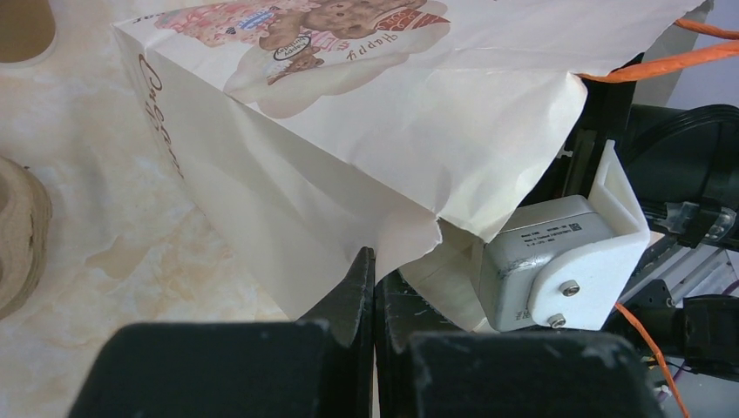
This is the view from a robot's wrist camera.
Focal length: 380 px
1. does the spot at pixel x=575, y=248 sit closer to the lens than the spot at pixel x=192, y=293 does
yep
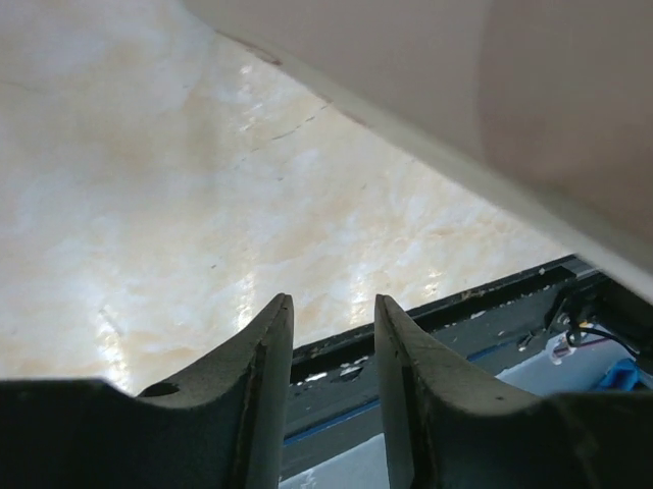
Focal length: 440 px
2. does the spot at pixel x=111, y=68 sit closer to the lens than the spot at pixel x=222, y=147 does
yep
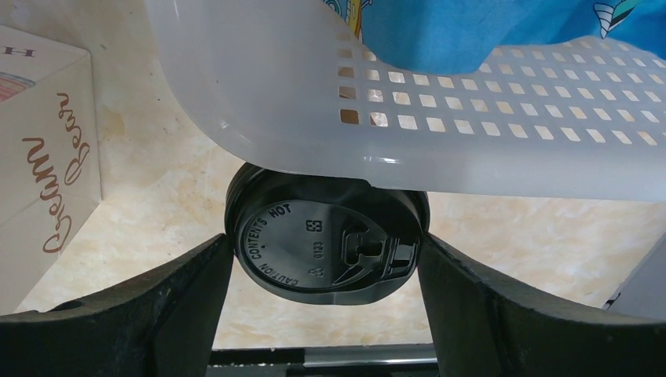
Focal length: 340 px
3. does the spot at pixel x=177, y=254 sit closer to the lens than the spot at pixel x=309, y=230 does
nope
